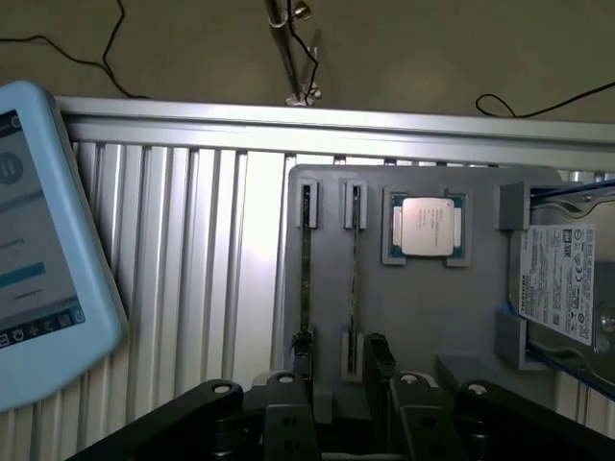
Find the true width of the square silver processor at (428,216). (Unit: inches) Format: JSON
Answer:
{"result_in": 1.5}
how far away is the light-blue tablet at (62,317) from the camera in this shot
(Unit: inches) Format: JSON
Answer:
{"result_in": 10.8}
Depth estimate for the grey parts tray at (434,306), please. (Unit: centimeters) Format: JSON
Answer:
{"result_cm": 28.6}
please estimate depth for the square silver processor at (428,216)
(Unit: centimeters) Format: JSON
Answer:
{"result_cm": 27.4}
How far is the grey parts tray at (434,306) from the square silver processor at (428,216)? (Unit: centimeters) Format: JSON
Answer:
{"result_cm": 7.0}
